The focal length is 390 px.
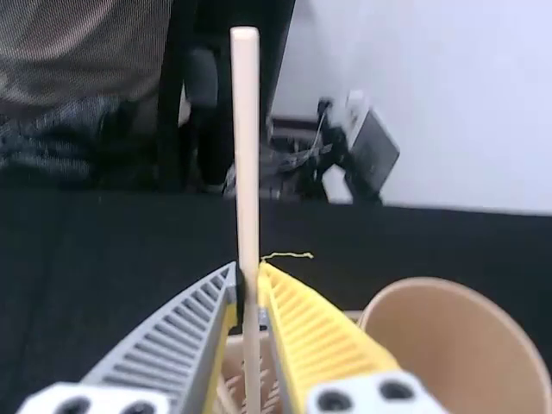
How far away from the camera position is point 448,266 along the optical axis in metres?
0.433

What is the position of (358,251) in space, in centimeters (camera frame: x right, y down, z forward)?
(9.9, 5.4, 42.4)

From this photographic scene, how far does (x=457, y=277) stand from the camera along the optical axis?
424 millimetres

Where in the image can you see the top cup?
(453, 346)

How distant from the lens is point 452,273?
427 mm

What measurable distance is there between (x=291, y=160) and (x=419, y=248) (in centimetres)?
100.1

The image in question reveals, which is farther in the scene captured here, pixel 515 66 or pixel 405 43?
pixel 405 43

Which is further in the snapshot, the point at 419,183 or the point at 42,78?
the point at 419,183

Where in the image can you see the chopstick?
(246, 147)

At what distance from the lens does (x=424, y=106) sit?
3.422ft

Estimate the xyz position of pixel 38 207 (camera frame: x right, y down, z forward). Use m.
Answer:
(-0.224, 0.006, 0.388)

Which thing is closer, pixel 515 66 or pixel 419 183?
pixel 515 66

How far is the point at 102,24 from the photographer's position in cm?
52.6

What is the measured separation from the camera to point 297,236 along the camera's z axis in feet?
1.385

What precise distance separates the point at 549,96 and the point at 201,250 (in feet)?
2.383

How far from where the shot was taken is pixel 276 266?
1.284 feet

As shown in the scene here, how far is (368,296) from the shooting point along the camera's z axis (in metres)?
0.387

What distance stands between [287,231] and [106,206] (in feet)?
0.623

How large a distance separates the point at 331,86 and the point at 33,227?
1266 mm
